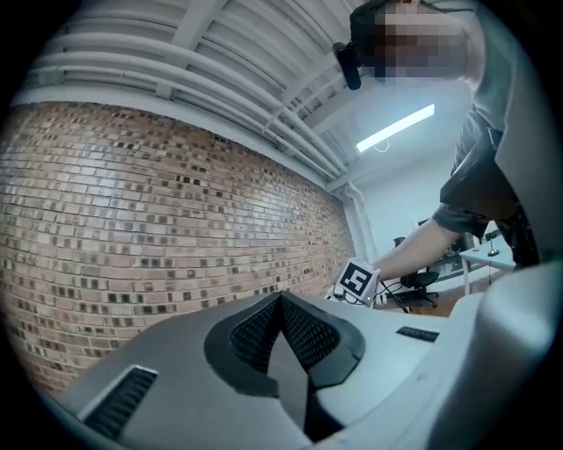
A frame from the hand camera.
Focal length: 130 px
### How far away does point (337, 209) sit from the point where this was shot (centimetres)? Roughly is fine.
~260 centimetres

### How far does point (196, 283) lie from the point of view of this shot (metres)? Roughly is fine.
~0.63 metres

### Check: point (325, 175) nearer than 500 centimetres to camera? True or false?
True

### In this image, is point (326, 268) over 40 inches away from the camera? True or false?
True

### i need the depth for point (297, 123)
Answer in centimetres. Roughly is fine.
~123 centimetres

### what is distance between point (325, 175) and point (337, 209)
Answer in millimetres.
~740 millimetres

